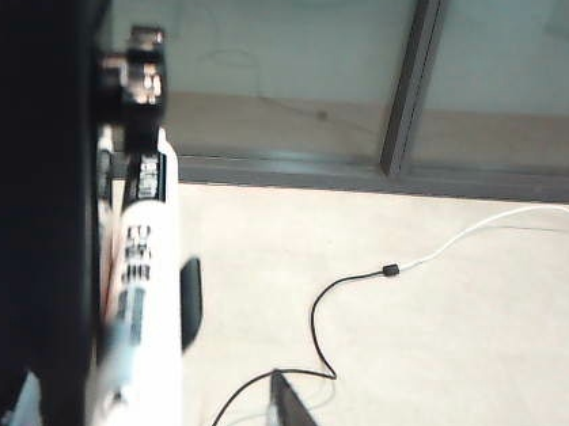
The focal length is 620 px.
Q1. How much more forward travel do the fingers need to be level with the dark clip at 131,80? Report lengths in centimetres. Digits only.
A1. 2.6

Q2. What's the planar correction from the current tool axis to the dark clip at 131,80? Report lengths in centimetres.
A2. left: 0.5, up: 3.9

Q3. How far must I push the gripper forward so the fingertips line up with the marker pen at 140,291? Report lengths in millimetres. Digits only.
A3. 26

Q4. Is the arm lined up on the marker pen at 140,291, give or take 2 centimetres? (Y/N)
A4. Y.

